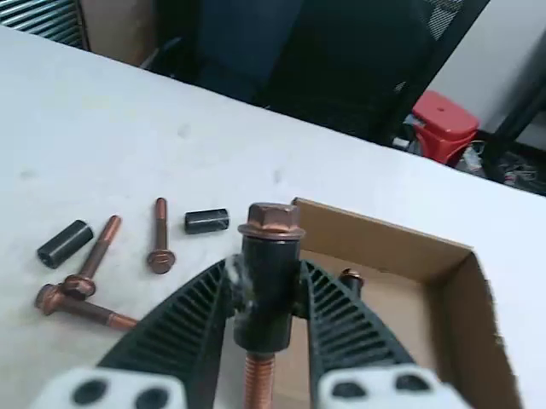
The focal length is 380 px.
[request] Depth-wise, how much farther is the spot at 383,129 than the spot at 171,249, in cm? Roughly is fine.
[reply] 50
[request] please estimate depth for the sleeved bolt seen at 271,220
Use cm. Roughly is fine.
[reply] 12
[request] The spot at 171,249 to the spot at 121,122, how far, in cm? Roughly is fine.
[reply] 19
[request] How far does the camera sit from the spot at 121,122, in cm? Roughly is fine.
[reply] 42
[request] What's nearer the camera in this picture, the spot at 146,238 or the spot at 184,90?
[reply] spot at 146,238
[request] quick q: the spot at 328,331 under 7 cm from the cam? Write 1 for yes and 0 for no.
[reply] 0
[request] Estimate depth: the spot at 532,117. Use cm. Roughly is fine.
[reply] 222
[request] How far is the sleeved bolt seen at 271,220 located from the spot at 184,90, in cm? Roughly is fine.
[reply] 43
